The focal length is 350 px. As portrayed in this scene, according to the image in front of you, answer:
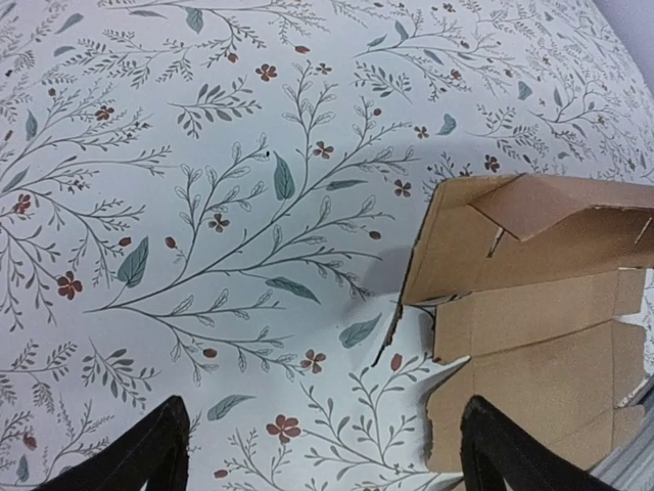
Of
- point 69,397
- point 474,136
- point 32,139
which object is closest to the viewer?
point 69,397

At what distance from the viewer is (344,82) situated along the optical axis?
0.839ft

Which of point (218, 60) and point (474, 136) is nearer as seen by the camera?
point (218, 60)

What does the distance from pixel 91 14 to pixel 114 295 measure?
263 mm

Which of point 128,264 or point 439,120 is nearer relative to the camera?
point 128,264

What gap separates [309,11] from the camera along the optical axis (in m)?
0.27

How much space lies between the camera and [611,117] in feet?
1.13

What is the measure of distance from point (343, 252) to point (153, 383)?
145 mm

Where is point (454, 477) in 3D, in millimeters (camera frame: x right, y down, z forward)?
(94, 171, 200)

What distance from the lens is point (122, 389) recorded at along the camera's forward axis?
0.573 ft

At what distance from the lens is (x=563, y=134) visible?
0.30 metres

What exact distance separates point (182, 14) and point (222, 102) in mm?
111

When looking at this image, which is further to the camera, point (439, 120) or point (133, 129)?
point (439, 120)

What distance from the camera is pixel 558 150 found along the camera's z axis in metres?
0.29

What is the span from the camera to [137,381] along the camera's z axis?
17.8cm

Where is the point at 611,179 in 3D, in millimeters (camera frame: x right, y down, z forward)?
(338, -72, 309)

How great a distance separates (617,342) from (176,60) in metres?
0.46

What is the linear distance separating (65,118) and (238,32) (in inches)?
6.12

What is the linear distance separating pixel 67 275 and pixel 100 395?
79 millimetres

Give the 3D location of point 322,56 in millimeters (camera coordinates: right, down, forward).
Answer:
(-1, -150, 258)

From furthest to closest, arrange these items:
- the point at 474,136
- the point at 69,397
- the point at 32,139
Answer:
the point at 474,136, the point at 32,139, the point at 69,397

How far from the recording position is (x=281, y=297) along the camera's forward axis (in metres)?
0.21

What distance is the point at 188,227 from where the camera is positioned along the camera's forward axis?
207 mm
